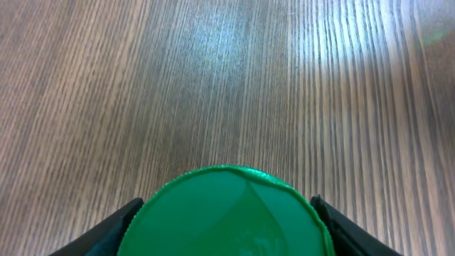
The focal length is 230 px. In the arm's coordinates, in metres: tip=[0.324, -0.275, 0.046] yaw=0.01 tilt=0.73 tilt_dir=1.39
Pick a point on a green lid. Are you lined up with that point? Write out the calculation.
Green lid: pixel (226, 210)
Going straight down, the gripper lands at: (225, 210)
Error right in the picture ~ -0.004 m
Error up in the picture ~ 0.002 m
Picture right, in the arm's axes = (cos(yaw), sin(yaw)) = (cos(0.01), sin(0.01)) = (1.000, 0.010)
Picture up, in the arm's axes = (-sin(yaw), cos(yaw)) = (-0.010, 1.000)
Move = error right * picture right + error up * picture up = -0.004 * (1.000, 0.010) + 0.002 * (-0.010, 1.000) = (-0.004, 0.002) m
Goal = tip + move = (0.324, -0.275) + (-0.004, 0.002) = (0.320, -0.273) m
Distance to move = sqrt((-0.004)**2 + 0.002**2) = 0.004 m
Lined up (within 0.02 m)? 0.004 < 0.02, so yes
